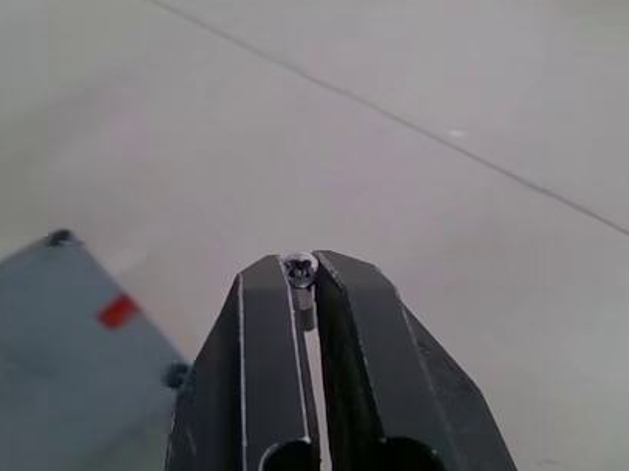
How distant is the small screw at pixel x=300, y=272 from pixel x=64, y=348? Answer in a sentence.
The distance of pixel x=64, y=348 from the small screw at pixel x=300, y=272 is about 8.8 cm.

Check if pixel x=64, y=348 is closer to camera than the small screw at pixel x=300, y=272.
Nope.

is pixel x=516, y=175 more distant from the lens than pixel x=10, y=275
Yep.

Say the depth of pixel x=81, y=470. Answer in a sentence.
From the viewpoint of this photo, pixel x=81, y=470 is 12.7 cm away.

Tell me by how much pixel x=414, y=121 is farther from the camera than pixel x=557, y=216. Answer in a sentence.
Pixel x=414, y=121 is farther from the camera than pixel x=557, y=216 by 5.9 cm.

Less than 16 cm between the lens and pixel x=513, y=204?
Nope.

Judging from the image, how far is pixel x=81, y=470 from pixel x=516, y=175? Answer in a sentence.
The 3D distance between pixel x=81, y=470 and pixel x=516, y=175 comes to 22.0 cm.

